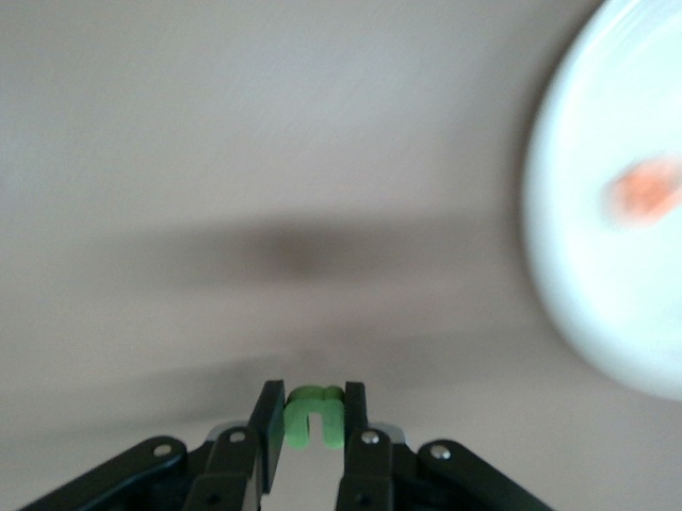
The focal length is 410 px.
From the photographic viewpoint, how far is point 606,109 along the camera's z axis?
17.5cm

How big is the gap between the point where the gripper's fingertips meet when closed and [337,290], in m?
0.055

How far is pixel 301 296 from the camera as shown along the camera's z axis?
0.642ft

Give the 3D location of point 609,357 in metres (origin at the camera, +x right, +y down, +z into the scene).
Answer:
(0.125, 0.047, 0.193)

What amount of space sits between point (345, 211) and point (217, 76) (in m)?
0.080

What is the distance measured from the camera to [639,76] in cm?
17.4

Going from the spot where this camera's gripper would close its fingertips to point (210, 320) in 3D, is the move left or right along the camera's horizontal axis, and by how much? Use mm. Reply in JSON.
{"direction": "left", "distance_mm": 53}

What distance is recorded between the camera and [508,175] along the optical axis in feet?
0.609

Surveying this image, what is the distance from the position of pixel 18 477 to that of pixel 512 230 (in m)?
0.277

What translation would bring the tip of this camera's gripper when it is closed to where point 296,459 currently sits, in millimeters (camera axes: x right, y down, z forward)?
(-14, 46, 50)

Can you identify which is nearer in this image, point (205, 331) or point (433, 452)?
point (433, 452)

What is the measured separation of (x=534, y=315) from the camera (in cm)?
20.0

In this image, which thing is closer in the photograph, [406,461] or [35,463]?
[406,461]

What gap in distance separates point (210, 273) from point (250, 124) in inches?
2.76

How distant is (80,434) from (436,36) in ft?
0.837

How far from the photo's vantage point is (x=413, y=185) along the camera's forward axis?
18.6cm

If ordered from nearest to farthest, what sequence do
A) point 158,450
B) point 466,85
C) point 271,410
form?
point 158,450
point 271,410
point 466,85

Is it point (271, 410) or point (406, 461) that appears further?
point (271, 410)

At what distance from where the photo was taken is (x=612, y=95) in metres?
0.174

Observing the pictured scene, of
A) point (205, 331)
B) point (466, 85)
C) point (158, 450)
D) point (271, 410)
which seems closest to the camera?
point (158, 450)

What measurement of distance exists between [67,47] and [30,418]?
0.582ft

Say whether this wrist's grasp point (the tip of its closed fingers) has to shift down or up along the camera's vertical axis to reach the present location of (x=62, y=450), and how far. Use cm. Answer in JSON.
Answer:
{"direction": "down", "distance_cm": 4.0}

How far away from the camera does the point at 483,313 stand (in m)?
0.199

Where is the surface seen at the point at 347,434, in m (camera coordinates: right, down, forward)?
(0.001, 0.053, 0.123)

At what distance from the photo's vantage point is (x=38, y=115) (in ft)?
0.577

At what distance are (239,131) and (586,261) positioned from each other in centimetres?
16.5

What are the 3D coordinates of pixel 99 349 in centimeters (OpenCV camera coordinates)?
(-11.8, 4.5, 19.8)
